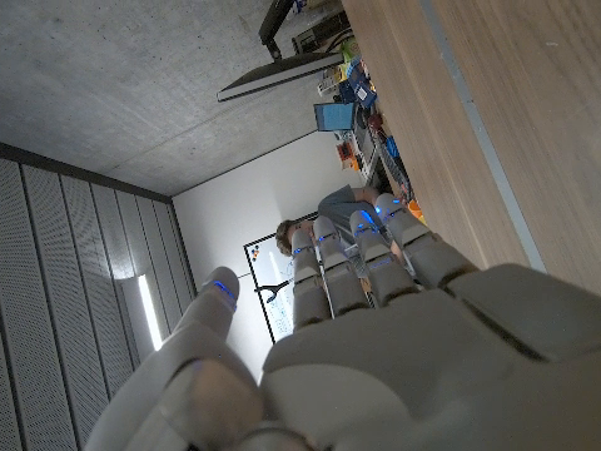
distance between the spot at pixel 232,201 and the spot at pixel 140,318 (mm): 1230
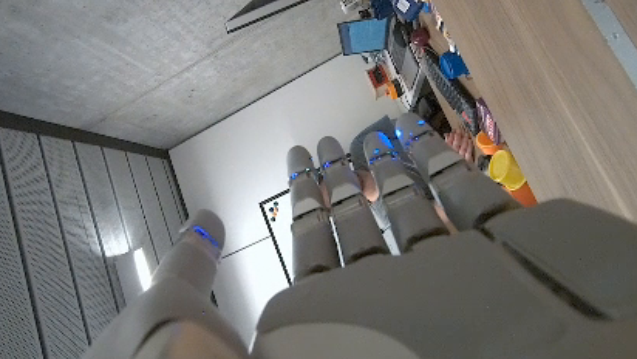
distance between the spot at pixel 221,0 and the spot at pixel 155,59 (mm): 447
